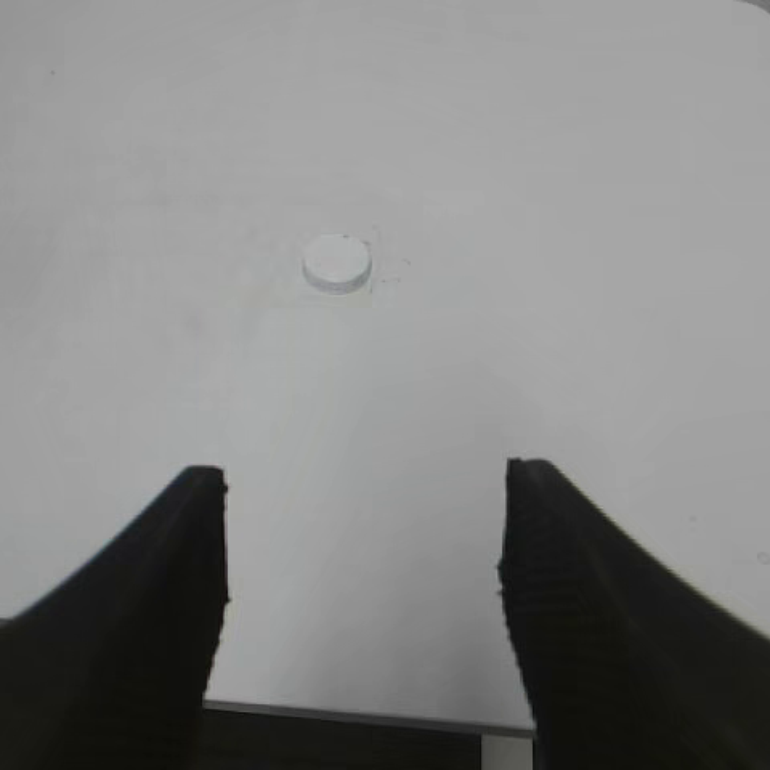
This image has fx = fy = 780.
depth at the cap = 44.7 cm.
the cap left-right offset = Left: 1.2 cm.
